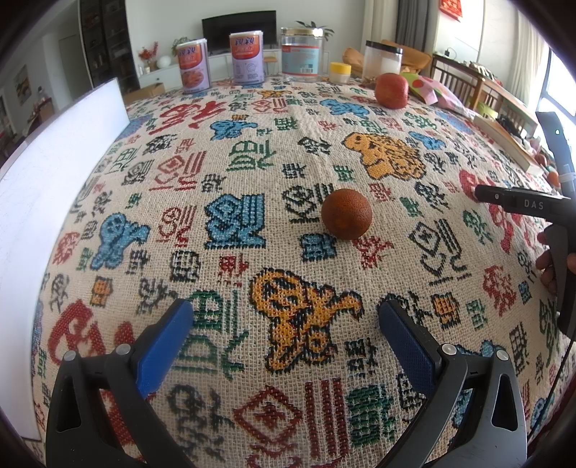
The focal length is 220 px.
Q1. Is the small brownish orange located at (346, 213) too wide to fit in the gripper, which opens to 0.01 meters? (yes/no)
A1. yes

Q2. From the camera's point of view, does the small brownish orange located at (346, 213) need to move closer or farther to get to the frosted jar?
A2. farther

Q3. To put the red apple at the small brownish orange located at (346, 213), which way in the frame must it move? Answer with up or down.
A3. down

